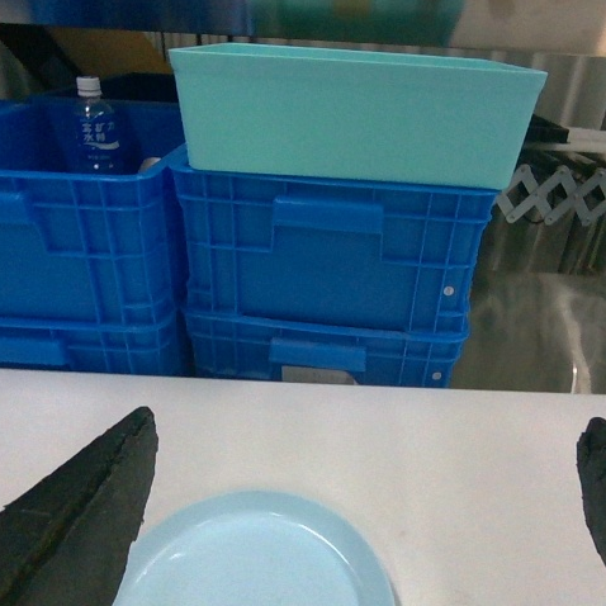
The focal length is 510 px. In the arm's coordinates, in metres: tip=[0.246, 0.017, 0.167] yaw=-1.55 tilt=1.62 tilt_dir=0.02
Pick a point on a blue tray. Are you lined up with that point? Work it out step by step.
Blue tray: at (255, 554)
Spot straight below the gripper: below the picture
Error right in the picture ≈ -0.049 m
Error up in the picture ≈ 0.155 m
Picture right, in the arm's axes = (cos(yaw), sin(yaw)) = (cos(-1.55), sin(-1.55)) = (0.021, -1.000)
Picture up, in the arm's axes = (-sin(yaw), cos(yaw)) = (1.000, 0.021)
Move = error right * picture right + error up * picture up = -0.049 * (0.021, -1.000) + 0.155 * (1.000, 0.021) = (0.154, 0.052) m
Target = tip + move = (0.246, 0.017) + (0.154, 0.052) = (0.400, 0.069) m
Length of the move = sqrt(0.154^2 + 0.052^2) = 0.163 m
Lined up (within 0.02 m)? 0.163 >= 0.02, so no
